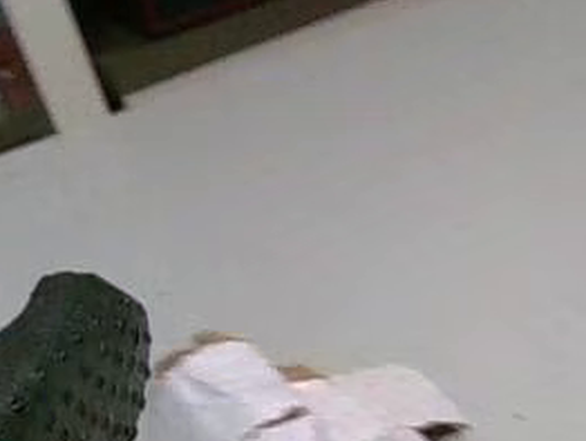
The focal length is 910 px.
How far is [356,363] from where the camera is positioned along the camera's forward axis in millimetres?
275

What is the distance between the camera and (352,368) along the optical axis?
27.4cm

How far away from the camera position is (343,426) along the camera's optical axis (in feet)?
0.705

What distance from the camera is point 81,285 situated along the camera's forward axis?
0.092 metres

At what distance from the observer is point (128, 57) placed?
104.2 cm

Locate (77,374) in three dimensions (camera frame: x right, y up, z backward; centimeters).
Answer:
(-1.9, -1.4, -8.4)

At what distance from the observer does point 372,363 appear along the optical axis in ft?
0.893

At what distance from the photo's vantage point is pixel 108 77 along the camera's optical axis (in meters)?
1.032

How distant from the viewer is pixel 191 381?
22.5cm

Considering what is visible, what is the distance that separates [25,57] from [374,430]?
2.776 ft

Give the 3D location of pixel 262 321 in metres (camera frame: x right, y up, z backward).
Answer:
(-0.010, -0.034, -0.308)

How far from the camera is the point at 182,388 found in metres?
0.226

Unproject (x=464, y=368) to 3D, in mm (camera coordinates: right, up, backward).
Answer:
(50, -43, -258)

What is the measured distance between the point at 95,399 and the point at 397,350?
195 mm
